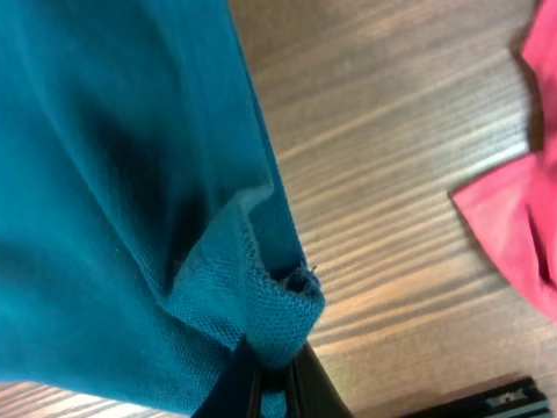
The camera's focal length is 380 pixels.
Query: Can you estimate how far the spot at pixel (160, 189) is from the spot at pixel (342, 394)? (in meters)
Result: 0.20 meters
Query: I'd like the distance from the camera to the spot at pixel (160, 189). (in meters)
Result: 0.20 meters
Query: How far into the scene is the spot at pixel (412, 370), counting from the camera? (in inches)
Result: 11 inches
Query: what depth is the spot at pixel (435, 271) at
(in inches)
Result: 9 inches
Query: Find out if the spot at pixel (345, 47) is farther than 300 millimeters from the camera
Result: nope
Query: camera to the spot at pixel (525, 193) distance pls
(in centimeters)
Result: 21 centimeters
